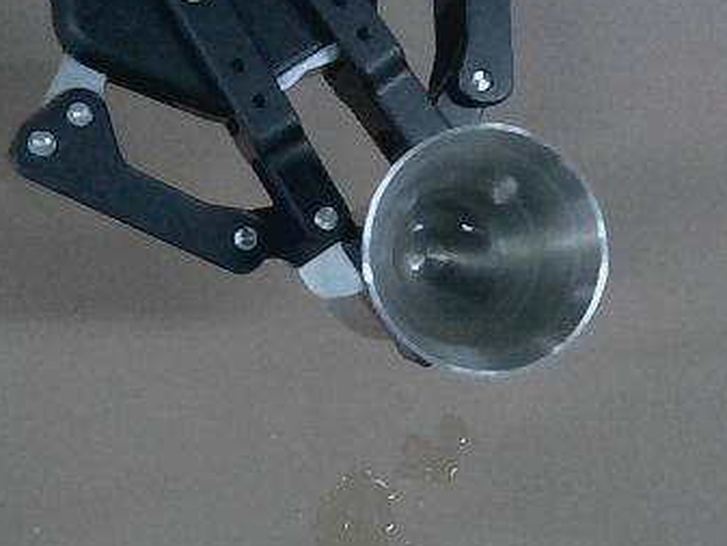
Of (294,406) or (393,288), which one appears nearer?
(393,288)

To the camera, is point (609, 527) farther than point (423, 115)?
Yes

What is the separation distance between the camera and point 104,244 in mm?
395

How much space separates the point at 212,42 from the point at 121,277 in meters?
0.19

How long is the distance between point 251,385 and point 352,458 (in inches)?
1.87

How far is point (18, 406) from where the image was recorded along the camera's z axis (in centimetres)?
37.2

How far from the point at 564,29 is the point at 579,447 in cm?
18.5

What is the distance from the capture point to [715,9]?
44.7 cm

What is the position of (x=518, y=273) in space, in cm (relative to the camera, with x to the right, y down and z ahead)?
(3.3, 0.0, 21.1)

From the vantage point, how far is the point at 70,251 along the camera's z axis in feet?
1.29

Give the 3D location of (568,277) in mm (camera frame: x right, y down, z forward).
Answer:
(41, 1, 197)

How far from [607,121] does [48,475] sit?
0.27 metres

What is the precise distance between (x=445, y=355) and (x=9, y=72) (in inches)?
11.64

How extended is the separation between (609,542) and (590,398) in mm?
55

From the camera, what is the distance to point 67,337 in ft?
1.25

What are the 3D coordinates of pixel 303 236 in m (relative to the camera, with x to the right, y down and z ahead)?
(-0.014, -0.008, 0.232)

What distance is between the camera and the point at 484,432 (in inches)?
14.82

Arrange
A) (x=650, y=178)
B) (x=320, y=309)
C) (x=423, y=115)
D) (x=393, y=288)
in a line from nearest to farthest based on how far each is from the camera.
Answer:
1. (x=393, y=288)
2. (x=423, y=115)
3. (x=320, y=309)
4. (x=650, y=178)

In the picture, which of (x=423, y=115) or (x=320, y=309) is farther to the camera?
(x=320, y=309)

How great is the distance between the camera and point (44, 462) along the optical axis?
36.5 centimetres

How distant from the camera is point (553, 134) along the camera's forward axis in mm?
422

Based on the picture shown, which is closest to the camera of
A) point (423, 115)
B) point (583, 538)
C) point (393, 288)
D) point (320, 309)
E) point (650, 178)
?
point (393, 288)

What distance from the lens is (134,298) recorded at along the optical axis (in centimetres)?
38.8
